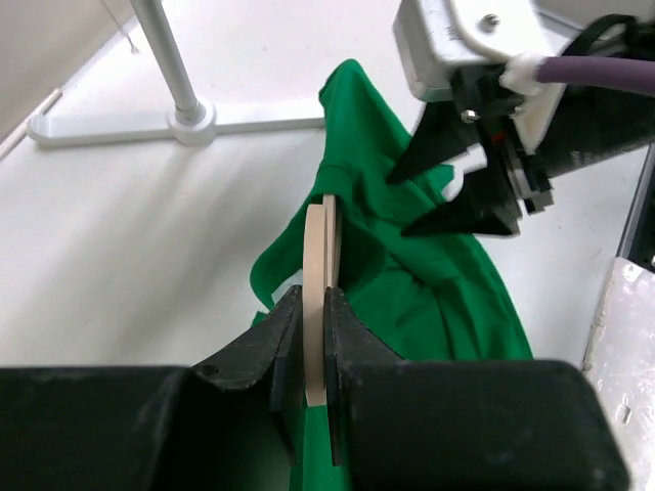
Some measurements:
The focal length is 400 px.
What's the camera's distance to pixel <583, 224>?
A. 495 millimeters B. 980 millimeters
A.
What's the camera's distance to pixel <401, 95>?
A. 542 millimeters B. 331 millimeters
A.
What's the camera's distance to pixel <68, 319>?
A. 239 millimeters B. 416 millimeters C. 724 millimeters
B.
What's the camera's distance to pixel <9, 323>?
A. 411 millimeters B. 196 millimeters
A.
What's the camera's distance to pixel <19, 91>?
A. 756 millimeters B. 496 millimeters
B.
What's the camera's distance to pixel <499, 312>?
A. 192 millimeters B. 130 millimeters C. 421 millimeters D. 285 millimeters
C.
